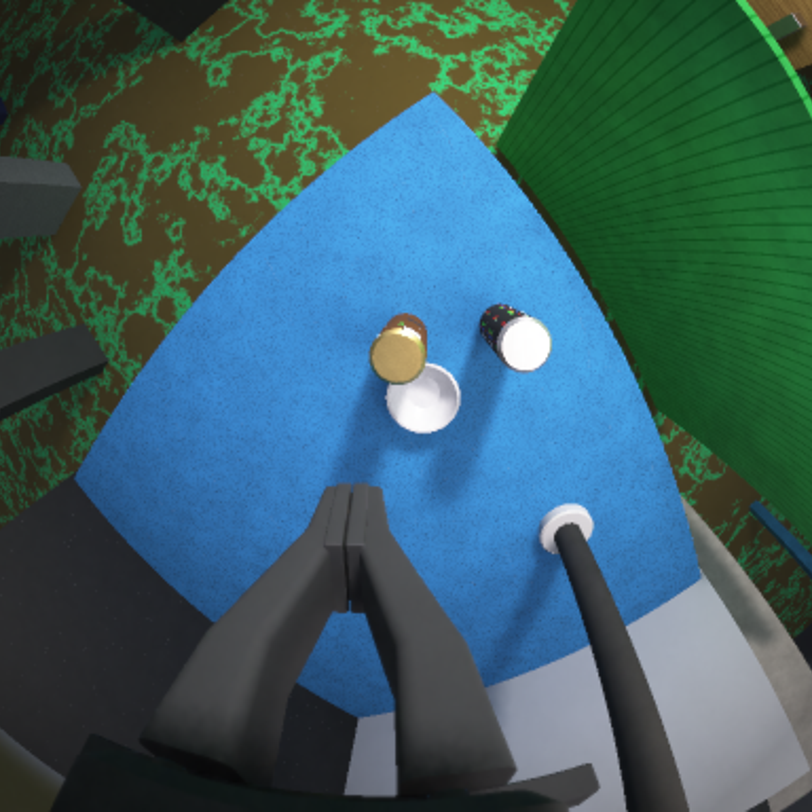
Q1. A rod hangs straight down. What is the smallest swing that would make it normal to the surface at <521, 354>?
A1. around 1 degree

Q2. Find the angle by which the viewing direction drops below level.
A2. around 69 degrees

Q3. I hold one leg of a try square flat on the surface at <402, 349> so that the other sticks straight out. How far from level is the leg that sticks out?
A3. around 89 degrees

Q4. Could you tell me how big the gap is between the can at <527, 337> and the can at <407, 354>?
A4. around 0.065m

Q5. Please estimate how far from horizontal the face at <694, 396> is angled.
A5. around 90 degrees

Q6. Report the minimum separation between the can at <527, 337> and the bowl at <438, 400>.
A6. around 0.058m

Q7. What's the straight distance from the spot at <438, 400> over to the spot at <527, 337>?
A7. around 0.185m

